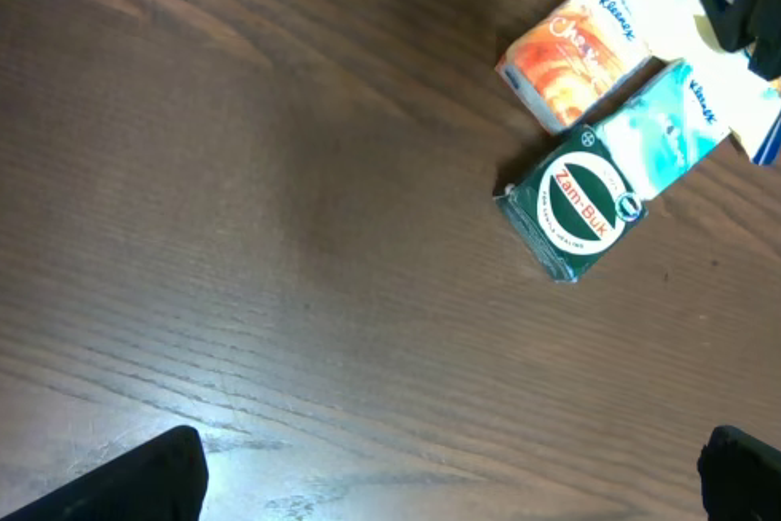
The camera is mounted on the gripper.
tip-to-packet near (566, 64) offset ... right 0.063m / up 0.051m / forward 0.226m
